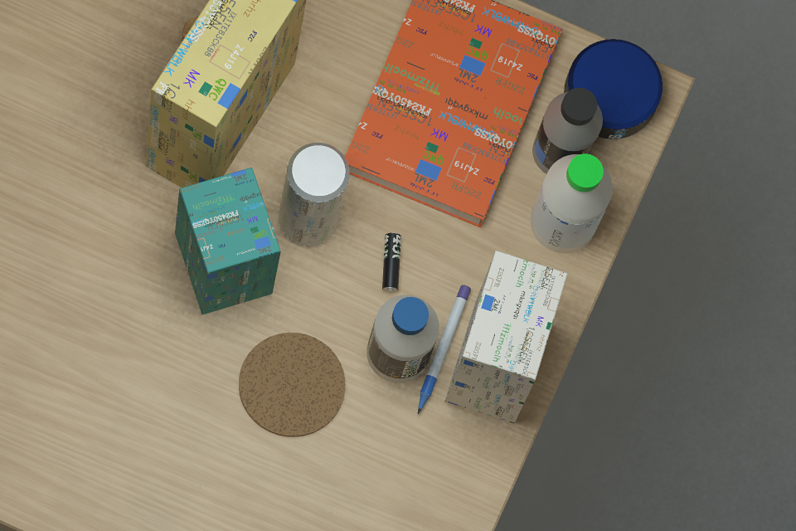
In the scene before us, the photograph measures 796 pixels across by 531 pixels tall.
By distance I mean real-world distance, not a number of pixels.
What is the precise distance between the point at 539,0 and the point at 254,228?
1268 mm

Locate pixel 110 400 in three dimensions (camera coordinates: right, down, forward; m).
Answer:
(-0.248, 0.116, 3.100)

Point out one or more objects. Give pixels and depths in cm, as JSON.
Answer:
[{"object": "battery", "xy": [391, 262], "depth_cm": 314.5}]

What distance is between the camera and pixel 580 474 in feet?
13.329

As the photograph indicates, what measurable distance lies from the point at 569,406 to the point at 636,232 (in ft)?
0.734

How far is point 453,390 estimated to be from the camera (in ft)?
10.129

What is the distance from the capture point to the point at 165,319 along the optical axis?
3126 millimetres

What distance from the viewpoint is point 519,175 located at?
3.194m

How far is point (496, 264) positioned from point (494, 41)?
276 mm

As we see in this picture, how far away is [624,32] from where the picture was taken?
4224 millimetres

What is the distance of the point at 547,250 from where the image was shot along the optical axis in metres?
3.176

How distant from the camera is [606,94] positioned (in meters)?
3.186

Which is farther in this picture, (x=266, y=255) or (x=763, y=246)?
(x=763, y=246)

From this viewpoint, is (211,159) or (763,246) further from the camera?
(763,246)

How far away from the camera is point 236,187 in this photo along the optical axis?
303.3 cm

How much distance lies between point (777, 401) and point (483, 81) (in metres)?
1.034

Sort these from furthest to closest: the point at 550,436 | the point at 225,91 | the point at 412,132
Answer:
the point at 550,436 > the point at 412,132 > the point at 225,91

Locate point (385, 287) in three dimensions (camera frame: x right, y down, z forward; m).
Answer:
(-0.011, 0.019, 3.140)
